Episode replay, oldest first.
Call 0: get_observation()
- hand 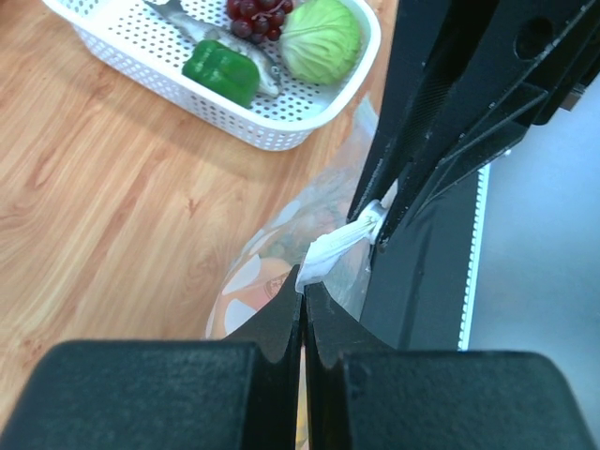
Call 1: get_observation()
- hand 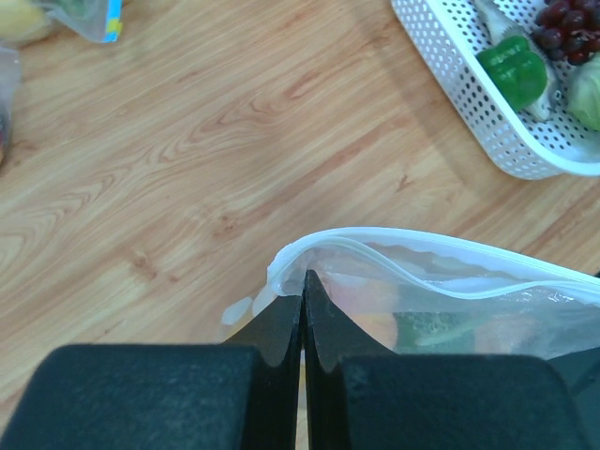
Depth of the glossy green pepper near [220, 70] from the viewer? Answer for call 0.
Depth: 0.359 meters.
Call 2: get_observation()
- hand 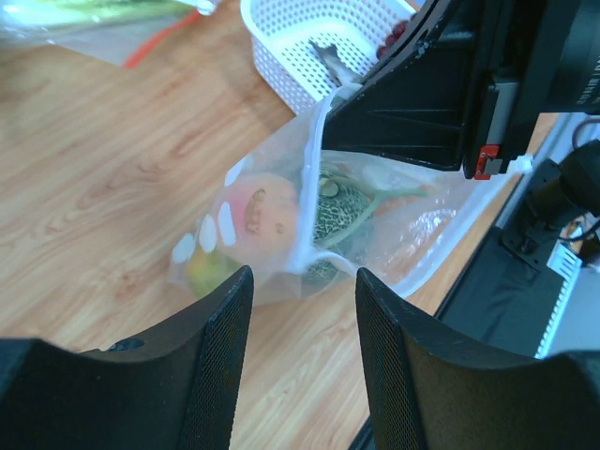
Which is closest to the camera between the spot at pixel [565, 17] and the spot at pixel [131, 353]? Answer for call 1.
The nearer one is the spot at pixel [131, 353].
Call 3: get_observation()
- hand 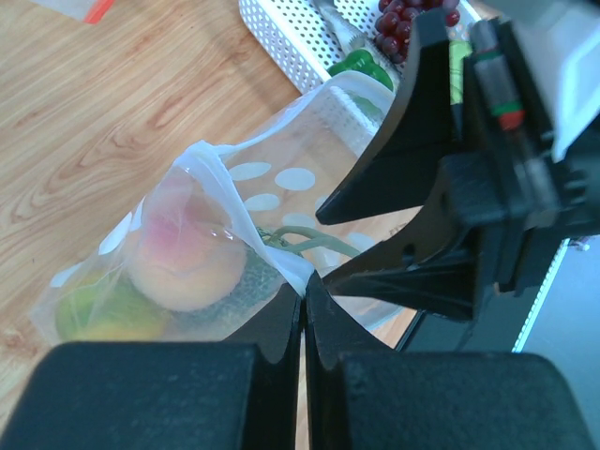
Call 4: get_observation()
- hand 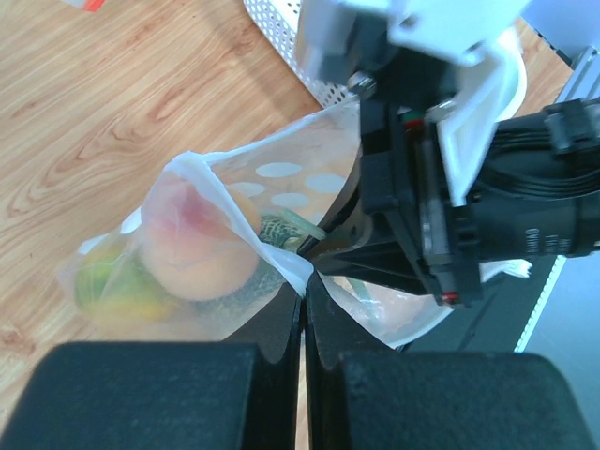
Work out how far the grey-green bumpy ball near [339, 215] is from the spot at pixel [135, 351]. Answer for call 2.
Just about 0.176 meters.
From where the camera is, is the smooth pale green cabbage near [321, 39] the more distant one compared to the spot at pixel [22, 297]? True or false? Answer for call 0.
true
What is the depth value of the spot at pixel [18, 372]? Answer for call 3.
0.306 meters, roughly.
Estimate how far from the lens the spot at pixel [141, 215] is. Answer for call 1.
The camera is 0.368 meters from the spot at pixel [141, 215].
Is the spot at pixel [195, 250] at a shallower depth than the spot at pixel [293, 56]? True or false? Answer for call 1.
true
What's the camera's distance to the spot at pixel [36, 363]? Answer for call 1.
0.328 meters.
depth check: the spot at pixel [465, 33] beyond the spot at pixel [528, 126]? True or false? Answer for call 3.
true
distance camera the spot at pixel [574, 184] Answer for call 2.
Roughly 0.436 meters.
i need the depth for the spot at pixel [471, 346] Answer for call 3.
Roughly 0.428 meters from the viewpoint.
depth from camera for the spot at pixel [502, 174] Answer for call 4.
Maybe 0.123 meters.
